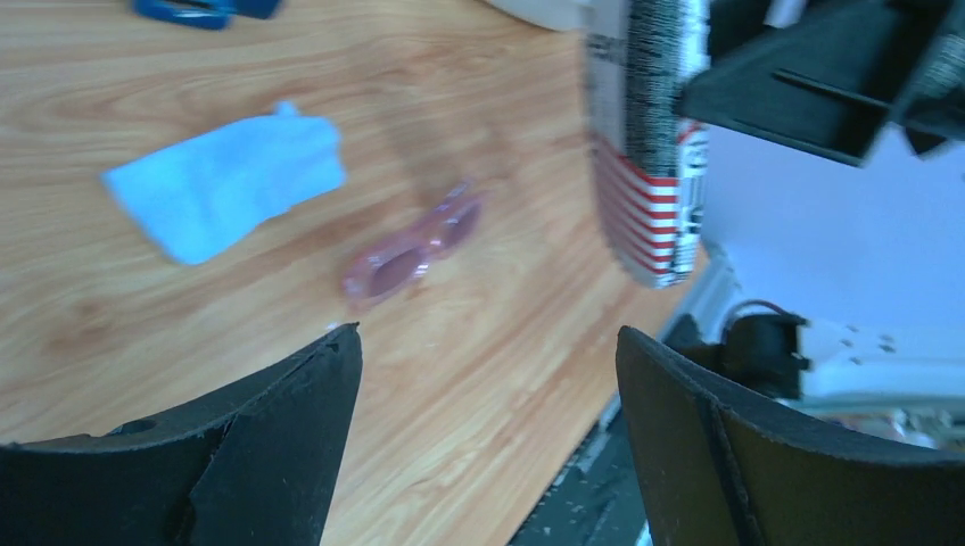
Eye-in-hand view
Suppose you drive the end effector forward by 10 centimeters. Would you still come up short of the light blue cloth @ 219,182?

Yes

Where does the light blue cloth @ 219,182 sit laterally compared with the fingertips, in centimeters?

Left: 15.7 centimeters

